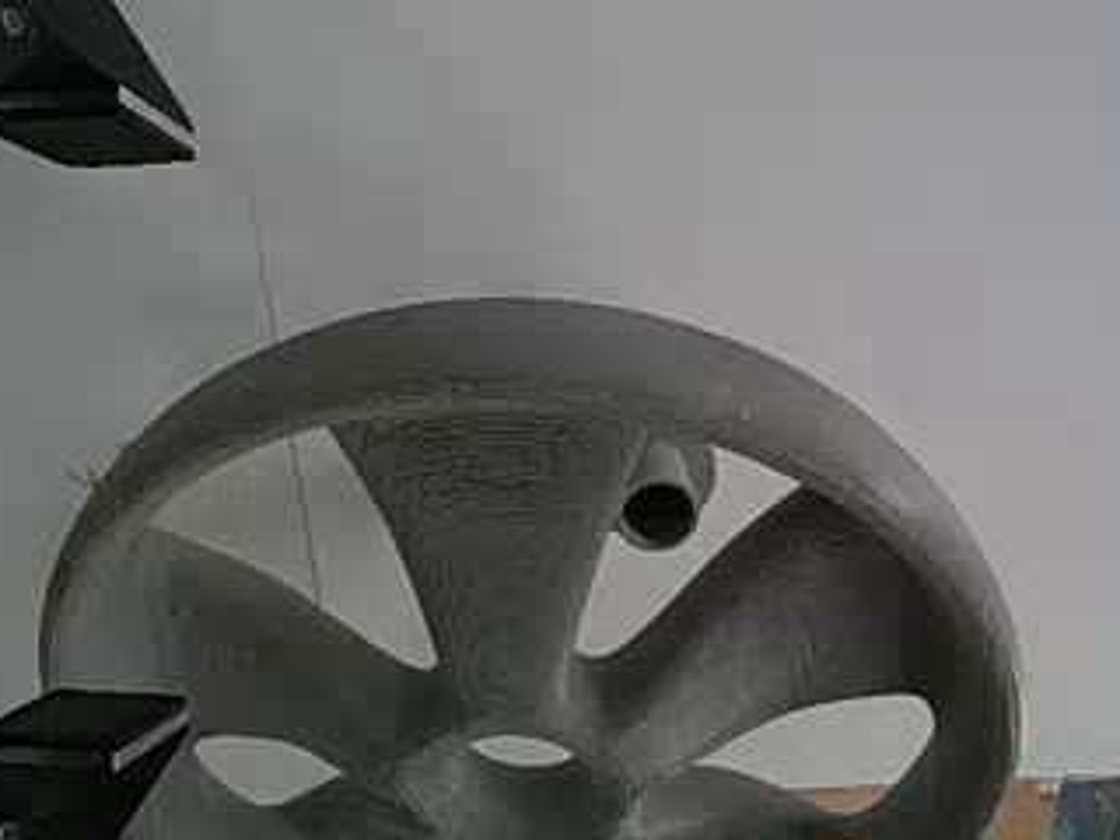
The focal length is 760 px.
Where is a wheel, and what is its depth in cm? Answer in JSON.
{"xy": [491, 400], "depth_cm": 15.5}
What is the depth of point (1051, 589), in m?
0.487
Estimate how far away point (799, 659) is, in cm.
22.3
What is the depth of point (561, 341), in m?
0.163
